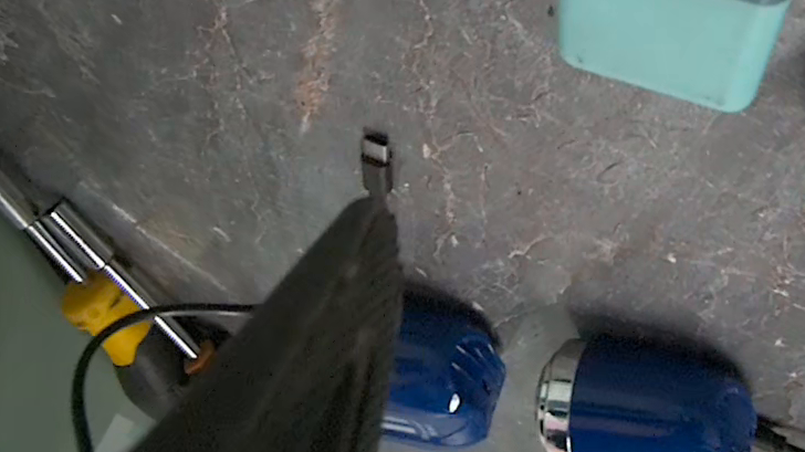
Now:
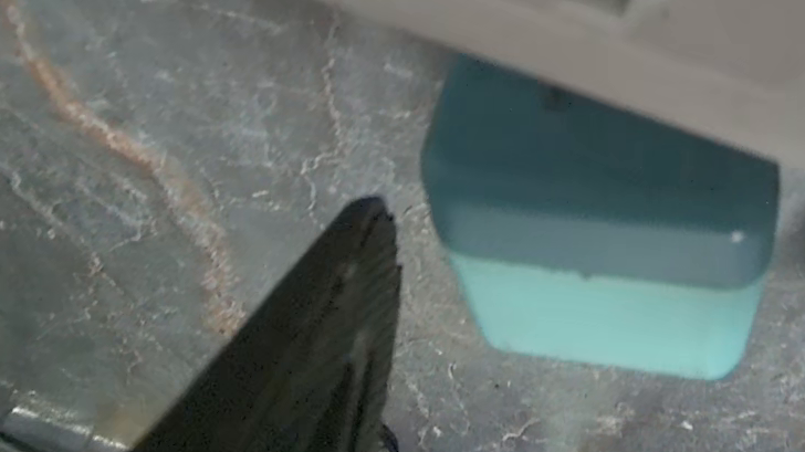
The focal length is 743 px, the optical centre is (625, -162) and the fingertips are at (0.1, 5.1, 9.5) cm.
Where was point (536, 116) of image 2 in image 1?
out of view
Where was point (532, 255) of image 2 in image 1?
out of view
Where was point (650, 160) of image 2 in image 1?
out of view
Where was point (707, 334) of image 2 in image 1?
[737, 53]
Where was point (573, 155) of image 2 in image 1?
out of view
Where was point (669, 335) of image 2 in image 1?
[708, 52]
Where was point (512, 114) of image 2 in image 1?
out of view
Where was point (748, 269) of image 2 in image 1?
out of view
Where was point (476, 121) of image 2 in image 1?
out of view
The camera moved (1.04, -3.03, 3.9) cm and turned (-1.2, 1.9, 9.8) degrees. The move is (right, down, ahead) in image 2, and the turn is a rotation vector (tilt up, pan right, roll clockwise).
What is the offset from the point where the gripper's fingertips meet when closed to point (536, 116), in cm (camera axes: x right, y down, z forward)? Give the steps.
In image 1: out of view, so can't triangulate
Depth ~ 9.1 cm
Right of the camera ~ -1.1 cm
Down from the camera ~ 3.2 cm
Offset = (right, down, depth) - fingertips = (-1.1, 3.2, 9.1) - (0.1, 5.1, 9.5) = (-1.2, -1.9, -0.4) cm
Between the fingers? no
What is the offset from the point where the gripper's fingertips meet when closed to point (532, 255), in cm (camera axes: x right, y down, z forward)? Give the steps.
In image 1: out of view, so can't triangulate
Depth ~ 9.0 cm
Right of the camera ~ -1.1 cm
Down from the camera ~ 4.7 cm
Offset = (right, down, depth) - fingertips = (-1.1, 4.7, 9.0) - (0.1, 5.1, 9.5) = (-1.2, -0.4, -0.5) cm
Between the fingers? yes
